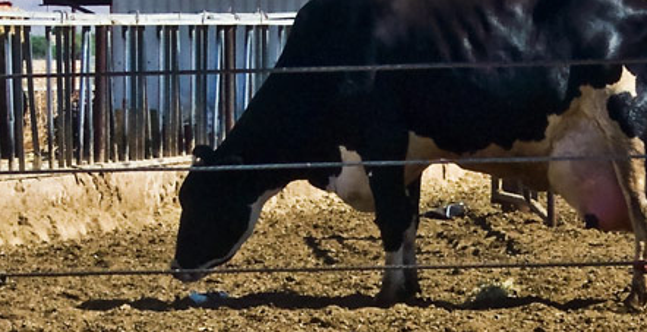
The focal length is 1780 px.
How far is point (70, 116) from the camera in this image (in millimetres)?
12823

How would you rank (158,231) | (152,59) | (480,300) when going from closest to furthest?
(480,300) → (158,231) → (152,59)

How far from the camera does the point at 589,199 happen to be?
29.6 ft

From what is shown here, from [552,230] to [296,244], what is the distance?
1.66 metres

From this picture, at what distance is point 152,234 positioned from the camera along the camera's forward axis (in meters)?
11.8

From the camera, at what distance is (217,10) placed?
824 inches

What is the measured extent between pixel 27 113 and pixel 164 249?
333 cm

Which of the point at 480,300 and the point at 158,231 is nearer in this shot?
the point at 480,300

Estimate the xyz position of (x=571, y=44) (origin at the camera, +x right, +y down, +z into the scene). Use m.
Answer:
(1.24, -0.61, 8.82)

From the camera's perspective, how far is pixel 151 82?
51.5 ft

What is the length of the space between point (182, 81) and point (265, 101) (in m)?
5.18

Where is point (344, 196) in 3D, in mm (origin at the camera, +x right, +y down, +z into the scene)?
(113, 162, 9426)

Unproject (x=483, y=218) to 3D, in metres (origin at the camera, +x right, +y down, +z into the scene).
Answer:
(1.09, 0.36, 12.04)

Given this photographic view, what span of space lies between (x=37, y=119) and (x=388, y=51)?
4.14 meters

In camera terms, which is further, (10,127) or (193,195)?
(10,127)

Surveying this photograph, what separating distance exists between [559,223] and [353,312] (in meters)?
3.58

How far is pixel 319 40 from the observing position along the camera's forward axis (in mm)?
9287

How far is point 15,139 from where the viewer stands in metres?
12.6

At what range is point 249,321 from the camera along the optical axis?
324 inches

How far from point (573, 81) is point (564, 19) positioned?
32 centimetres

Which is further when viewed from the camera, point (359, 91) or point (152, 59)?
point (152, 59)

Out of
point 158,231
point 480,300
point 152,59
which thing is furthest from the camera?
point 152,59

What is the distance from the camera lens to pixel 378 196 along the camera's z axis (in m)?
9.12
